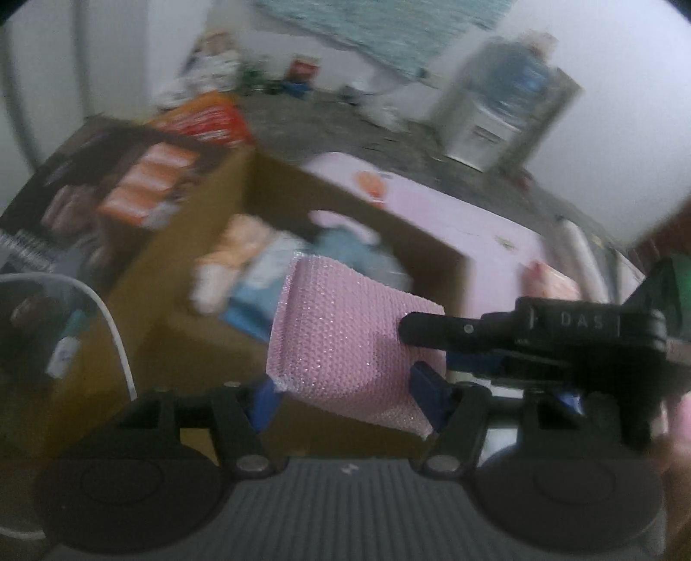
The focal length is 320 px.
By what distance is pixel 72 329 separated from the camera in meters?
0.30

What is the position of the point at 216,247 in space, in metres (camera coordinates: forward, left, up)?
(0.332, 0.146, 0.054)

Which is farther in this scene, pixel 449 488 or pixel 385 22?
pixel 385 22

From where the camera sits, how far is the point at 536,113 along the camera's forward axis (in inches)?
51.20

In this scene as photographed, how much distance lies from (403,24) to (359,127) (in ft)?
1.98

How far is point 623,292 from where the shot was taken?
558 mm

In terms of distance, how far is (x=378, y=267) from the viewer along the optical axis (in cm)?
34.2

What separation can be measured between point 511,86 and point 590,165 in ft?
3.15

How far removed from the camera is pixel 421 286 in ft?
1.29

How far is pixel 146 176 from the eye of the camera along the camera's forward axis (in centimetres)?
44.0

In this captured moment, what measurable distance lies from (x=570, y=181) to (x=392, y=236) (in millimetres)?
2150

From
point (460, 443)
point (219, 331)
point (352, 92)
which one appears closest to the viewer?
point (460, 443)

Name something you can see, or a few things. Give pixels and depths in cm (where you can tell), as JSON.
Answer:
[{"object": "box", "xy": [207, 225], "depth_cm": 31.1}, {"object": "white cable", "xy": [117, 337]}, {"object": "pink sheet", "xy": [454, 212], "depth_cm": 56.8}]

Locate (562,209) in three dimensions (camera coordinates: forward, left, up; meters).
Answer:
(1.851, -1.496, 0.603)

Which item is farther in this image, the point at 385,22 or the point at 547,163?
the point at 547,163

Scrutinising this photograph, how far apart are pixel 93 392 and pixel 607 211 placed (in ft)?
9.54

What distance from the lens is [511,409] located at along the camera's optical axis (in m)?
0.09

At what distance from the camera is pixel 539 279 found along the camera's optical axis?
515mm
